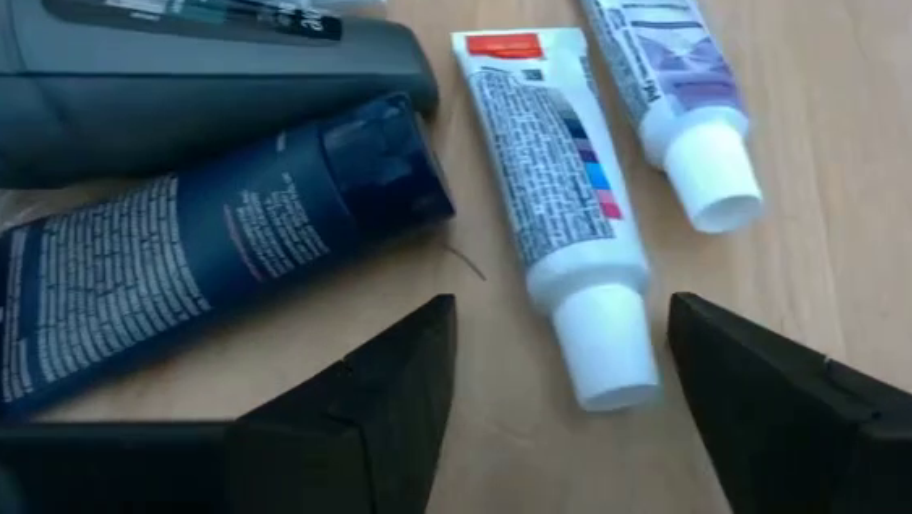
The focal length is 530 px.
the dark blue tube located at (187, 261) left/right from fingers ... Left 0.07 m.
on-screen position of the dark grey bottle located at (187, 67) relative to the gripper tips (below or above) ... Above.
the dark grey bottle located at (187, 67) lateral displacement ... Left 0.07 m.
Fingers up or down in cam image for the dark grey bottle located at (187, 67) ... Up.
